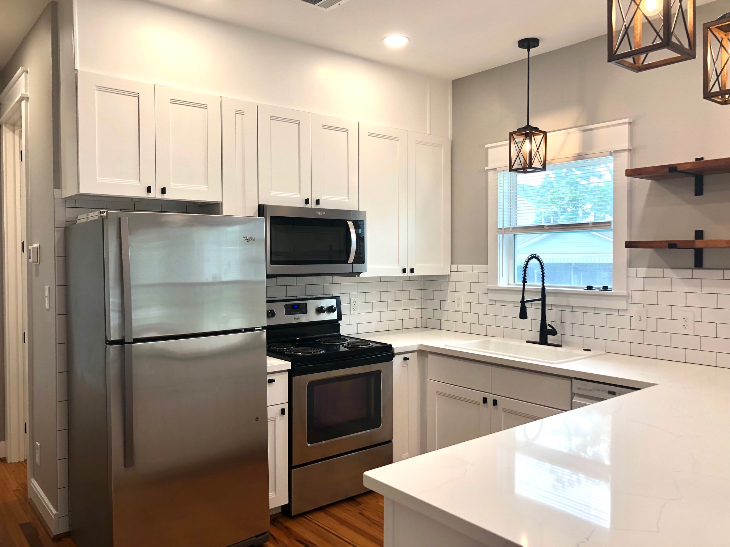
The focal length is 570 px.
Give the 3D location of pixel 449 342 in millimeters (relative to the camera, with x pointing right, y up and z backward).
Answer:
(543, -446, -3656)

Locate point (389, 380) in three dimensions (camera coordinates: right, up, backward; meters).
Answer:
(0.15, -0.65, -3.46)

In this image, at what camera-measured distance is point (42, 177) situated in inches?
119

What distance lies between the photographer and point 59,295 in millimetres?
2871

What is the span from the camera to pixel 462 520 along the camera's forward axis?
1.13m

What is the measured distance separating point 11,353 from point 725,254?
438 centimetres

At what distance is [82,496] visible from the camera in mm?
2717

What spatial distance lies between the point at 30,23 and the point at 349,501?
3267mm

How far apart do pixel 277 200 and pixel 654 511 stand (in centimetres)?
252

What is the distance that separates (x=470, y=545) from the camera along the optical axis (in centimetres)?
120

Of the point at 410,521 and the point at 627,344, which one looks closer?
the point at 410,521

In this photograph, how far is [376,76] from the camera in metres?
3.76

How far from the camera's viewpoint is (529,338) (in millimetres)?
3703

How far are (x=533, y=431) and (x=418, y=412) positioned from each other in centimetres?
204

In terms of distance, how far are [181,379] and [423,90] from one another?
2.62m

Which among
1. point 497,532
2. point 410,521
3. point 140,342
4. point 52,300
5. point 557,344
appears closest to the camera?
point 497,532

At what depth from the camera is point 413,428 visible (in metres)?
3.66

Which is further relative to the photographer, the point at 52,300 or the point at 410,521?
the point at 52,300

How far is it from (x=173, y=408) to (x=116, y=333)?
42 cm

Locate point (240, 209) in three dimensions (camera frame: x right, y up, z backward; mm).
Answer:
(-674, 346, -3082)

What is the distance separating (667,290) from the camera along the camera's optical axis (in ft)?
9.89

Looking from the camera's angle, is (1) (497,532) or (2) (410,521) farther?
(2) (410,521)

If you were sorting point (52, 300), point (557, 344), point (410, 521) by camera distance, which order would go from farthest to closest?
point (557, 344)
point (52, 300)
point (410, 521)
